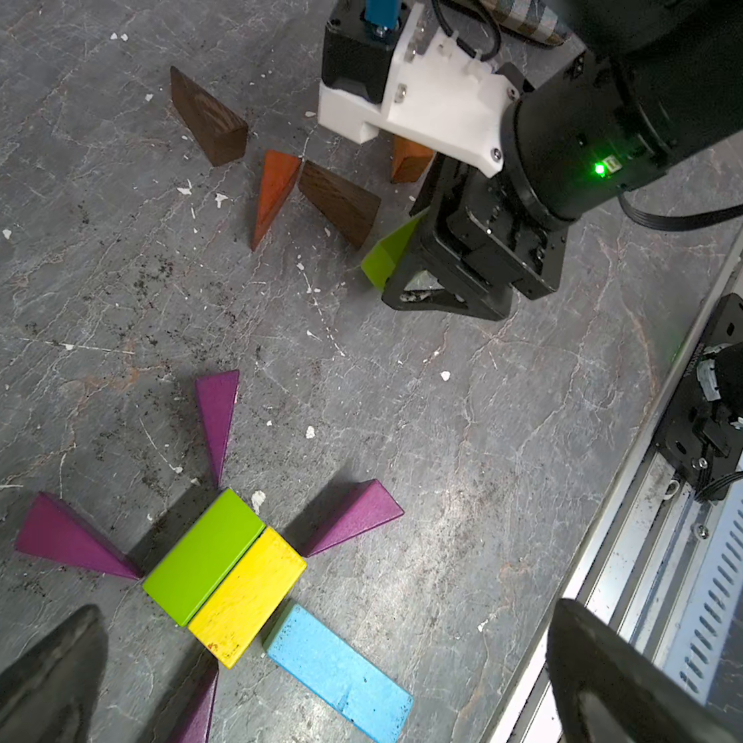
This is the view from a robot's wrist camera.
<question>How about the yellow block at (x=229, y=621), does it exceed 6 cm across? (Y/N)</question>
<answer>N.</answer>
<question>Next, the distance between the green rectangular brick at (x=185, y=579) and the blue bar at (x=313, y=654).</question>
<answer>~8.1 cm</answer>
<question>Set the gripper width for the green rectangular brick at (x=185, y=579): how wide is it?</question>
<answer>I'd put it at 2.8 cm.</answer>
